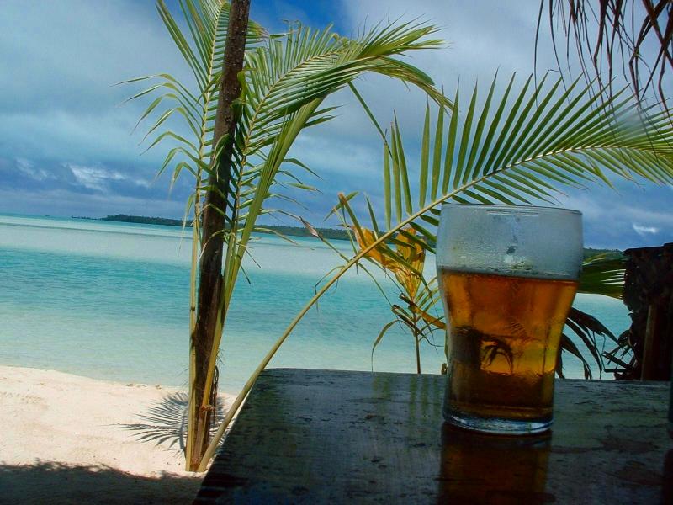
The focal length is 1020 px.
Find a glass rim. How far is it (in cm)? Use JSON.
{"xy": [512, 207], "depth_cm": 54.8}
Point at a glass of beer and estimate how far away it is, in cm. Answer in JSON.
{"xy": [506, 311], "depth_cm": 54.5}
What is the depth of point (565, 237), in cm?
55.3
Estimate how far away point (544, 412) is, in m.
0.562
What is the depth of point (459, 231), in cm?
56.0
